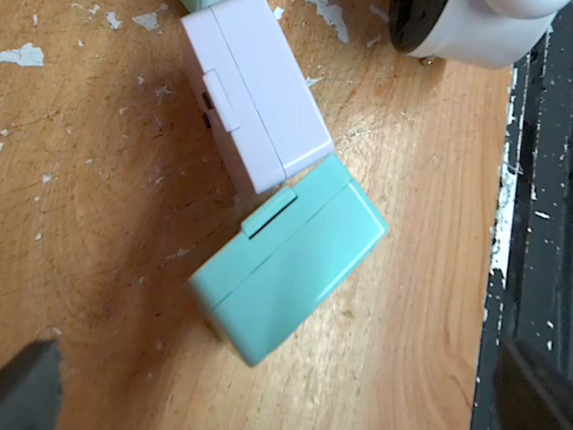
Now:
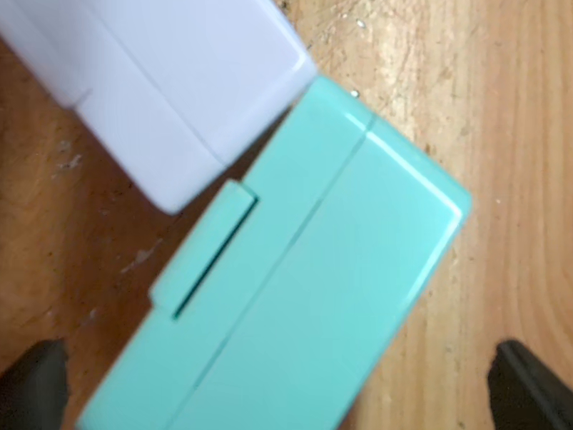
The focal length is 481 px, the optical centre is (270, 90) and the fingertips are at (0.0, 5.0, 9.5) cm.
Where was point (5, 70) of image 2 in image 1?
[135, 115]
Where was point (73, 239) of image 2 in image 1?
[143, 228]
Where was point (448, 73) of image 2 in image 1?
[385, 197]
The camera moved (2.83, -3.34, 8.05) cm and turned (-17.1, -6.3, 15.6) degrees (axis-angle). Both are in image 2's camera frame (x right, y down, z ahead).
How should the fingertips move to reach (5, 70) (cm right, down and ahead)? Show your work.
Match in image 1: (135, 115)
Lens distortion: small
Without the rotation = (135, 115) rotated by (17.1, 6.3, -15.6) degrees = (180, 1)
Parallax in x = 180 - 5 = 175 px
Pixels from centre = 180 - 270 = -90 px
Depth = (focal length * move right - pixels from centre * move ahead) / parallax = (481 * 2.83 - (-90) * 8.05) / 175 = (1361.23 - (-724.5)) / 175 = 2085.73 / 175 = 11.9 cm
Right of the camera = (x - centre x) * depth / focal length = (5 - 270) * 11.9 / 481 = -6.6 cm
Down from the camera = (y - centre y) * depth / focal length = (70 - 90) * 11.9 / 481 = -0.5 cm
From the fingertips = (right, down, depth) - fingertips = (-6.6, -0.5, 11.9) - (0.0, 5.0, 9.5) = (-6.6, -5.5, 2.4) cm
Is that point where the fingertips would close? no
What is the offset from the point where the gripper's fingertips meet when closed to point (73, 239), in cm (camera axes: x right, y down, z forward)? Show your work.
Match in image 1: (143, 228)
Lens distortion: small
Without the rotation = (143, 228) rotated by (17.1, 6.3, -15.6) degrees = (222, 101)
Parallax in x = 222 - 73 = 149 px
Pixels from centre = 222 - 270 = -48 px
Depth = (focal length * move right - pixels from centre * move ahead) / parallax = (481 * 2.83 - (-48) * 8.05) / 149 = (1361.23 - (-386.4)) / 149 = 1747.63 / 149 = 11.7 cm
Right of the camera ~ -4.8 cm
Down from the camera ~ 3.4 cm
From the fingertips = (right, down, depth) - fingertips = (-4.8, 3.4, 11.7) - (0.0, 5.0, 9.5) = (-4.8, -1.6, 2.2) cm
Is that point where the fingertips would close? no
